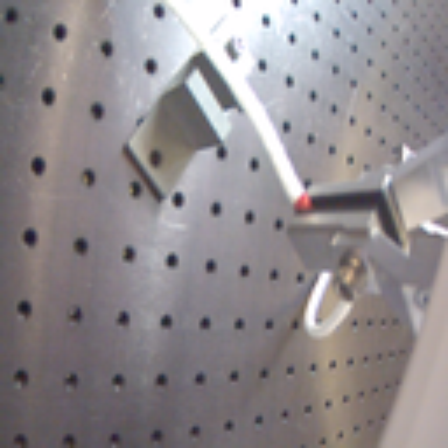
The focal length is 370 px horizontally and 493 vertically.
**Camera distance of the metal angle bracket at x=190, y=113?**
About 17.6 centimetres

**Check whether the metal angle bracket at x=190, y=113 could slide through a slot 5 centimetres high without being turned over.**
Yep

